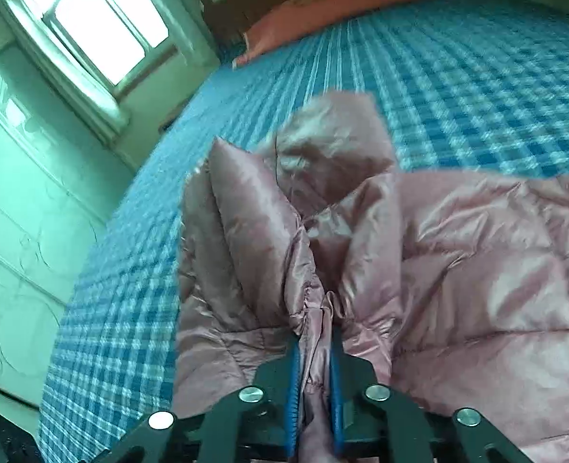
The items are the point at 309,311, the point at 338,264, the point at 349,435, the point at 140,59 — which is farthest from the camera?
the point at 140,59

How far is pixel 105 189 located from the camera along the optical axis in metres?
2.049

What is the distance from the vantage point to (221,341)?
0.450 feet

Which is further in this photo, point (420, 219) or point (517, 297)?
point (420, 219)

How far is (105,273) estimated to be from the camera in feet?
1.643

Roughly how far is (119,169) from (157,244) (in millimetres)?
2209

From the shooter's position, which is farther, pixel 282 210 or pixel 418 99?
pixel 418 99

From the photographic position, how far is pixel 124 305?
0.386m

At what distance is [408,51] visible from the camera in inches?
18.06

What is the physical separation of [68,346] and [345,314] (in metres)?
0.586

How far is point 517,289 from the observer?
5.01 inches

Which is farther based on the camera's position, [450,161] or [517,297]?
[450,161]

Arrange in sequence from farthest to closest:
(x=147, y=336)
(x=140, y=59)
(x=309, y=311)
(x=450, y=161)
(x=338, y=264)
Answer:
(x=140, y=59) > (x=147, y=336) > (x=450, y=161) > (x=338, y=264) > (x=309, y=311)

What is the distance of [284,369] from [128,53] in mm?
2396

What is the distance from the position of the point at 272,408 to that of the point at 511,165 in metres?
0.268

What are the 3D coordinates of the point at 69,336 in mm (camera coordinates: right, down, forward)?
(-448, 192, 457)

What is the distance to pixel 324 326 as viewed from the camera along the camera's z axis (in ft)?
0.361

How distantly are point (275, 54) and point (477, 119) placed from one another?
3.056 ft

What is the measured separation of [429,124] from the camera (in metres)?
0.291

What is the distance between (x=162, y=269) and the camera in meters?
0.380

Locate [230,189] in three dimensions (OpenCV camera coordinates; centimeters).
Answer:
(-2.6, -2.0, 13.9)

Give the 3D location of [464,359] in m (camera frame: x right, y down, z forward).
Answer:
(0.097, 0.068, 0.127)

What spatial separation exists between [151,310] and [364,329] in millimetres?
303
